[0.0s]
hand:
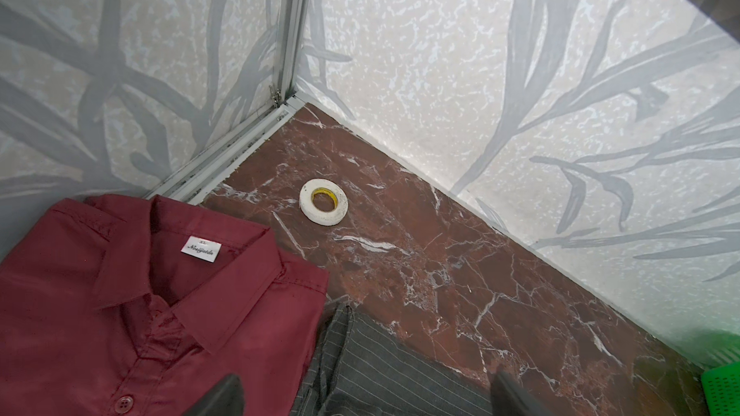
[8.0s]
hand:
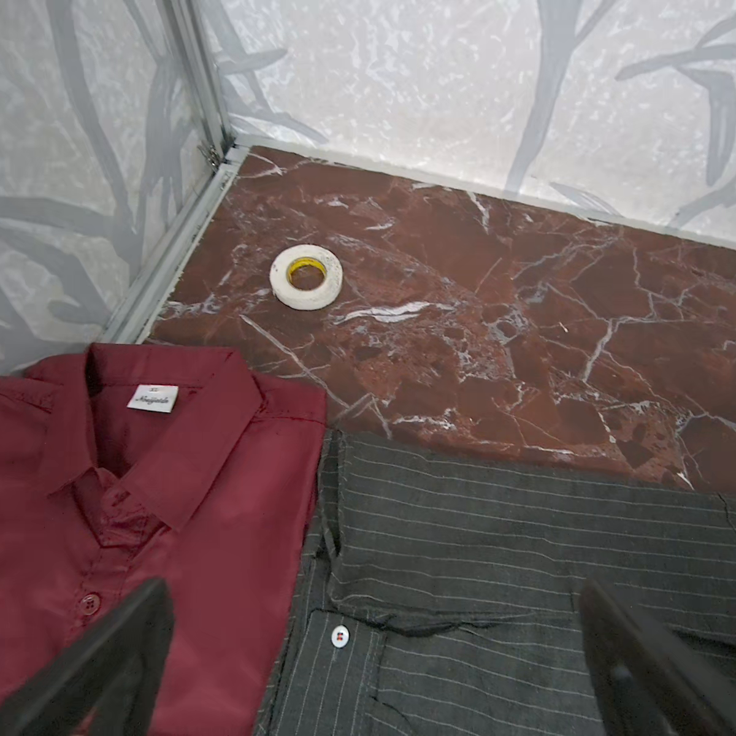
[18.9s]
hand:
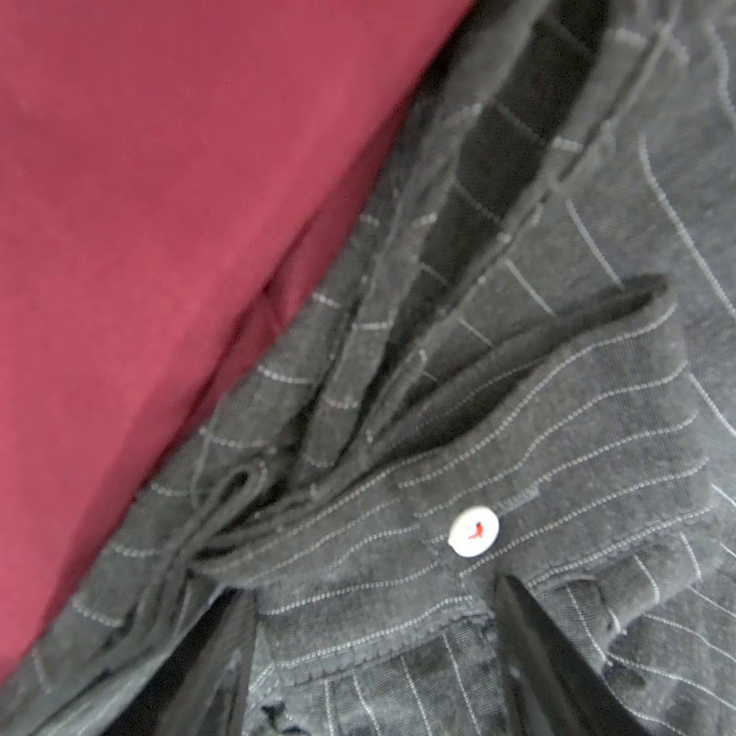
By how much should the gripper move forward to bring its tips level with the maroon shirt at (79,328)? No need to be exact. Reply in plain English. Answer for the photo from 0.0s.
The approach-axis offset between the TCP and the maroon shirt at (79,328) is 12 cm.
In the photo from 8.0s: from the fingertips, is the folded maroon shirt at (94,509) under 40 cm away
yep
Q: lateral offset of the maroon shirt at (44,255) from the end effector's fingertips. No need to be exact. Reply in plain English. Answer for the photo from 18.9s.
Taken left-right from the claw, the maroon shirt at (44,255) is located 4 cm to the left.
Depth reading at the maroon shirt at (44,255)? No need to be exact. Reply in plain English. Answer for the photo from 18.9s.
From the lens, the maroon shirt at (44,255) is about 5 cm away.
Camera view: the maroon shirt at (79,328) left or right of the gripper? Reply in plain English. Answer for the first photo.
Measured against the claw, the maroon shirt at (79,328) lies left.
